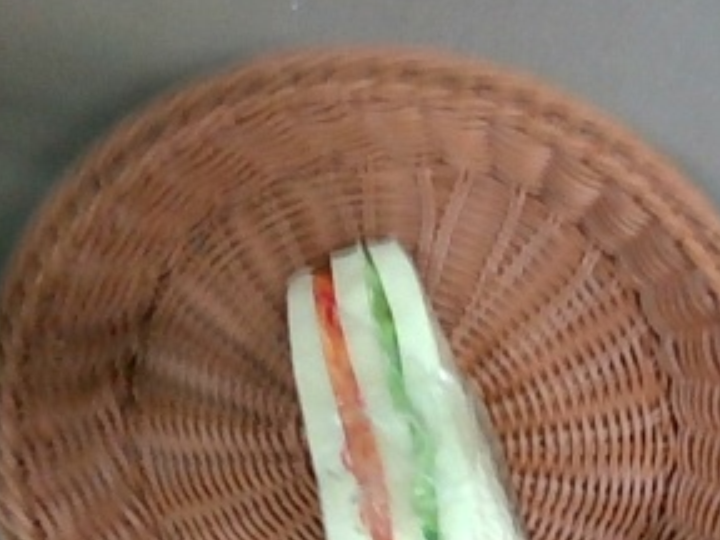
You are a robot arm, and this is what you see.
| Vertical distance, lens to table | 37 cm. |
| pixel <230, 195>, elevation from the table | 2 cm. |
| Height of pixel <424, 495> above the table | 10 cm. |
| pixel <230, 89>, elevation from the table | 4 cm. |
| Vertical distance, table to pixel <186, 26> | 0 cm. |
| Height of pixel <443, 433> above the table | 9 cm. |
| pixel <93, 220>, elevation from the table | 5 cm. |
